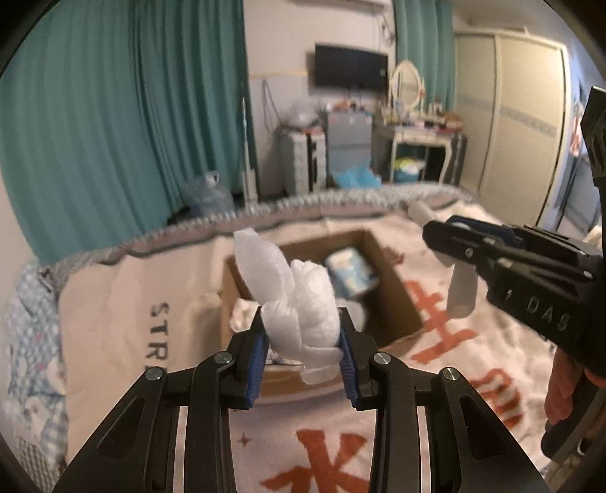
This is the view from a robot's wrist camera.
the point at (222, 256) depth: 44.6 cm
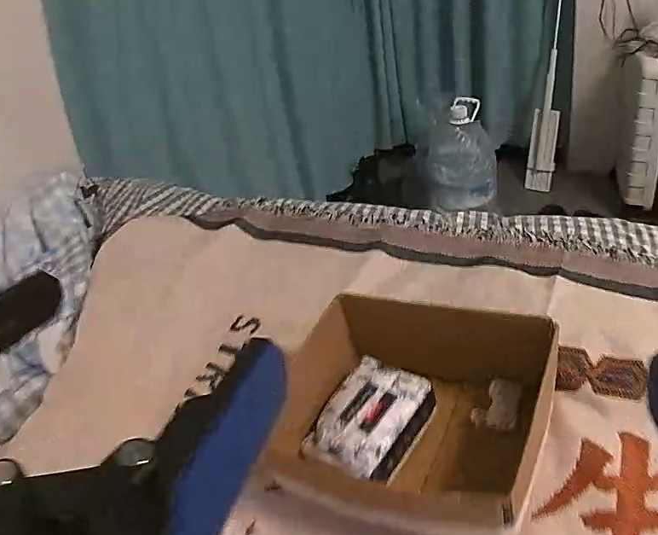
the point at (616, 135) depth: 191.6 cm
